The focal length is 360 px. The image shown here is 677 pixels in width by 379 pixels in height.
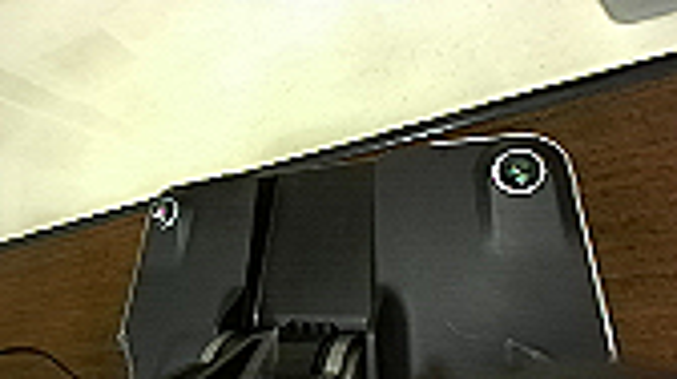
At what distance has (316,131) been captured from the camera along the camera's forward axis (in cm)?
86.0

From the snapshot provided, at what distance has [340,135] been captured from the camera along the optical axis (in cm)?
83.4

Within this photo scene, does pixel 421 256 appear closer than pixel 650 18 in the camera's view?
Yes

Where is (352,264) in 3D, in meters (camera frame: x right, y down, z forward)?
(0.020, 0.101, 0.493)

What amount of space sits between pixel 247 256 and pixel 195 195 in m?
0.158

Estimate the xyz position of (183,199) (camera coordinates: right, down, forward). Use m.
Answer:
(-0.258, 0.017, 0.609)

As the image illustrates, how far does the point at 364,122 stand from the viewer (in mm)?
816

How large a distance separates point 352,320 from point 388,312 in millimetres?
60

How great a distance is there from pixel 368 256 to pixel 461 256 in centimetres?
12.3

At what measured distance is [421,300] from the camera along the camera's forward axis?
0.418 meters

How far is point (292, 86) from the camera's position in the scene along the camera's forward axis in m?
0.908

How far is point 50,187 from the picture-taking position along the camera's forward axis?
1.211m

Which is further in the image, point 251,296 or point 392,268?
point 251,296

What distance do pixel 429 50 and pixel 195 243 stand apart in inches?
24.00

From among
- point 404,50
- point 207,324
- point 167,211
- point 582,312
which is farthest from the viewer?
point 404,50

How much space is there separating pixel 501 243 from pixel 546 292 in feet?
0.211

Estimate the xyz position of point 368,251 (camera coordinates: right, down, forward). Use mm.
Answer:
(42, 85, 491)

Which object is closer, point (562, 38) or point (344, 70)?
point (562, 38)

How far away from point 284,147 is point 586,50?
64.0 centimetres

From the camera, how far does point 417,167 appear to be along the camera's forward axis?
1.550 feet

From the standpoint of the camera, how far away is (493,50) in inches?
28.61

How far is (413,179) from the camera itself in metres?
0.469

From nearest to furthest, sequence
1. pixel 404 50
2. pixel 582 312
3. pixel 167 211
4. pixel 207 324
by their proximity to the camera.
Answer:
1. pixel 582 312
2. pixel 207 324
3. pixel 167 211
4. pixel 404 50
